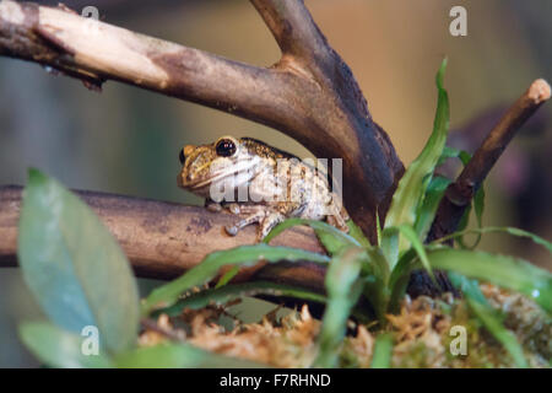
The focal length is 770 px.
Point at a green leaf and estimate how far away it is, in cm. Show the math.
Position in the image: (421, 170)
Opposite edges: (391, 265), (445, 59)
Apparent size = sqrt((445 - 391)^2 + (265 - 59)^2) = 213 px
Actual size: about 6.8 cm
Depth = focal length * actual size / apparent size = 770 * 6.8 / 213 = 24.6 cm
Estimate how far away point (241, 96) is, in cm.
24.9
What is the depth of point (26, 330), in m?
0.180
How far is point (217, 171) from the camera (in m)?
0.286
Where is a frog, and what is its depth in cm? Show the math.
Position in the image: (258, 184)
Opposite edges: (180, 161), (346, 211)
Apparent size = sqrt((346 - 180)^2 + (211 - 161)^2) = 173 px
Actual size: about 6.6 cm
Depth = focal length * actual size / apparent size = 770 * 6.6 / 173 = 29.4 cm
